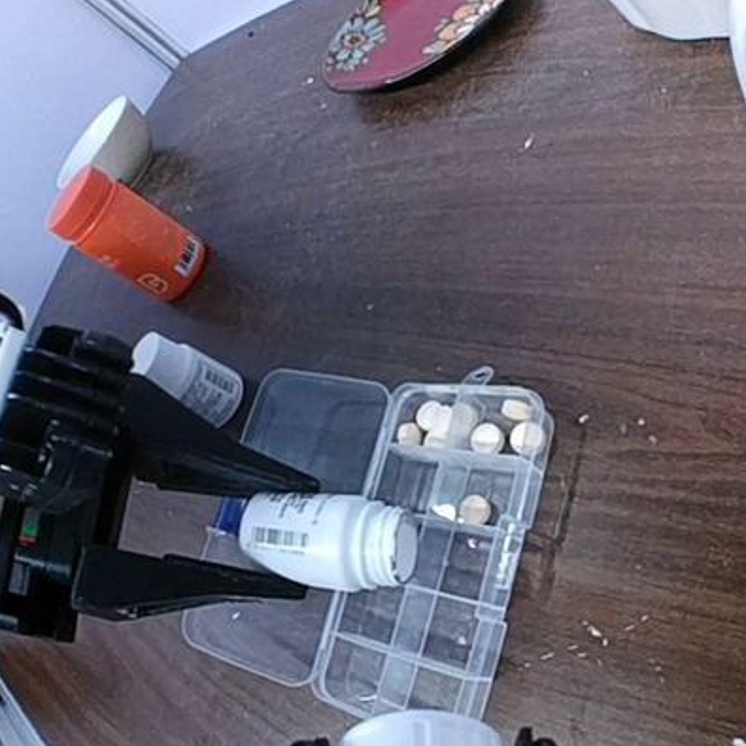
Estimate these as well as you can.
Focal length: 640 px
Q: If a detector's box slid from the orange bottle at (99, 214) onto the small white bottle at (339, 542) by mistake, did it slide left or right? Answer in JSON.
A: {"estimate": "right"}
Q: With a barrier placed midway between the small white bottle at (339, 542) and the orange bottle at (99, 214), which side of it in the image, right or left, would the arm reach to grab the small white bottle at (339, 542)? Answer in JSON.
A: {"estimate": "right"}
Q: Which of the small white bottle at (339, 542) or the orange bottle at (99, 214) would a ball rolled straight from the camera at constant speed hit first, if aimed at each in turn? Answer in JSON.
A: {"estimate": "the small white bottle"}
